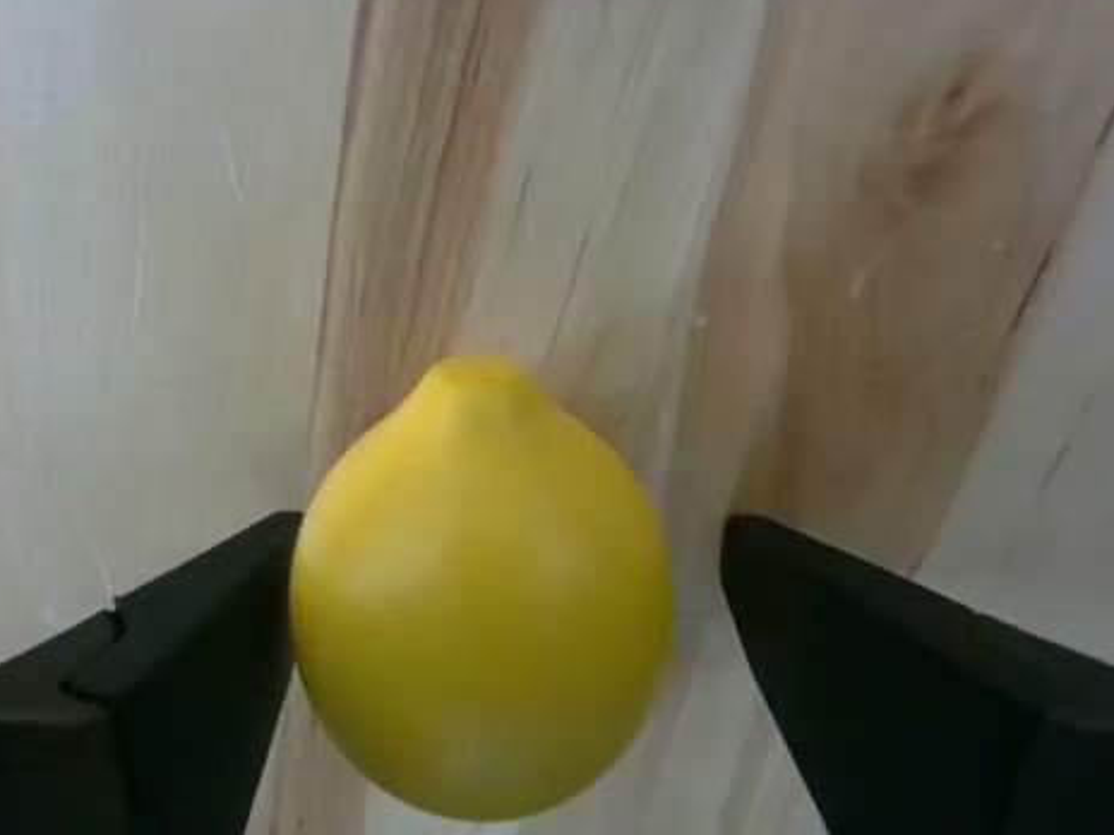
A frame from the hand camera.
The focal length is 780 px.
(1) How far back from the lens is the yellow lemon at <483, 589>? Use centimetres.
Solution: 8.7
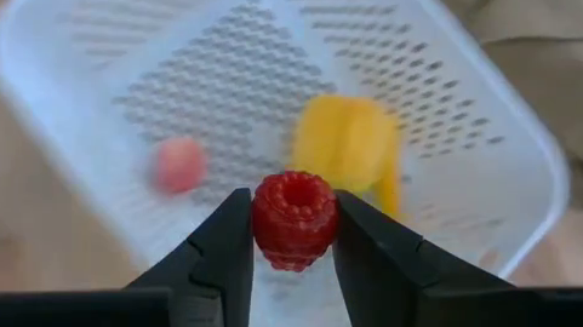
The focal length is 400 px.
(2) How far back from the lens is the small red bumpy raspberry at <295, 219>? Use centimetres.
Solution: 9.9
